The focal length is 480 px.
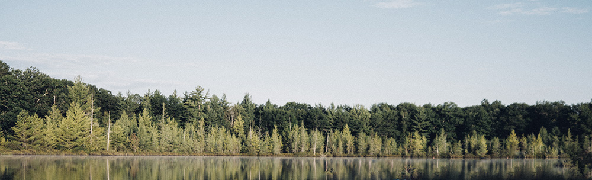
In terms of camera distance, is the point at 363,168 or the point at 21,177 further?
the point at 363,168

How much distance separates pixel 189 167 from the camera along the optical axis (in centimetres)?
4722

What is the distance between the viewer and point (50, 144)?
7362 centimetres

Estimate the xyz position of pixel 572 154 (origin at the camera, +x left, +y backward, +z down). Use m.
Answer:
(-22.02, -38.16, 5.16)

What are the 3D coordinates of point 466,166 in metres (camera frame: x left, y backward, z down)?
(-21.18, -59.47, 9.43)

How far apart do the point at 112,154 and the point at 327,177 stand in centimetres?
5165

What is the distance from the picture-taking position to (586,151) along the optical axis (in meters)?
37.4

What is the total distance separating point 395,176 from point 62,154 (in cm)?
5406

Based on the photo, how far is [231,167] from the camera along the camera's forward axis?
4897 cm

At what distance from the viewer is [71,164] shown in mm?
46312

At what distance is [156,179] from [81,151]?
4705cm

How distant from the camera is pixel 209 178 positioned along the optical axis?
3594 centimetres

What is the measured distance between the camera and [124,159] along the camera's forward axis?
203 ft

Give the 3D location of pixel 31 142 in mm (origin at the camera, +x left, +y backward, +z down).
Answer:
(41256, -74688, 8251)

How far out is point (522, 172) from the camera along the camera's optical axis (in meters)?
47.1

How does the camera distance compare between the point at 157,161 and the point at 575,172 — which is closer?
the point at 575,172

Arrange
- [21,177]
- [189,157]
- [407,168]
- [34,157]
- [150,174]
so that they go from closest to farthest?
1. [21,177]
2. [150,174]
3. [407,168]
4. [34,157]
5. [189,157]

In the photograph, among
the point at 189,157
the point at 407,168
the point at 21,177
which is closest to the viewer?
the point at 21,177

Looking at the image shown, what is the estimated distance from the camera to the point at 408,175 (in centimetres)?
3959

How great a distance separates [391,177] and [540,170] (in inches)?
794

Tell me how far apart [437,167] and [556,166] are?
13263 millimetres

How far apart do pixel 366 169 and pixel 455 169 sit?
10697 mm

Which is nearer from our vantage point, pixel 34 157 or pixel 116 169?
pixel 116 169
